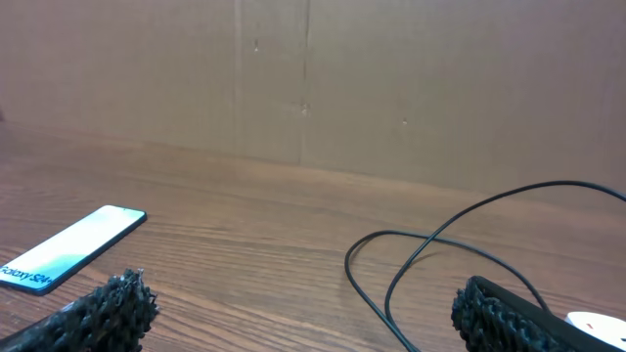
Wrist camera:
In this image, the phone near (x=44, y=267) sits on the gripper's left.
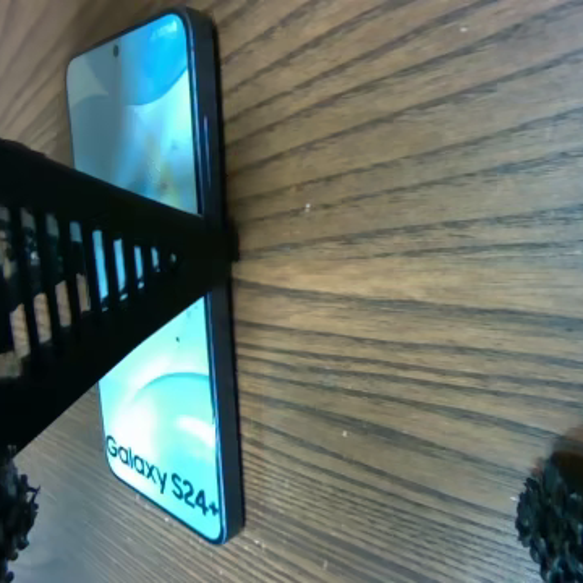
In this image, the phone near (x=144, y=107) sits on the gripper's left.
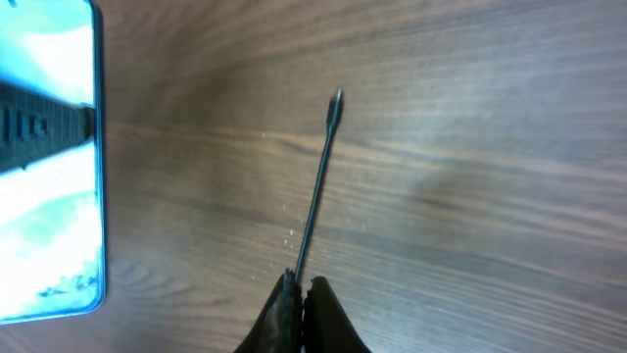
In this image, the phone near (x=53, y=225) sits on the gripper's left.
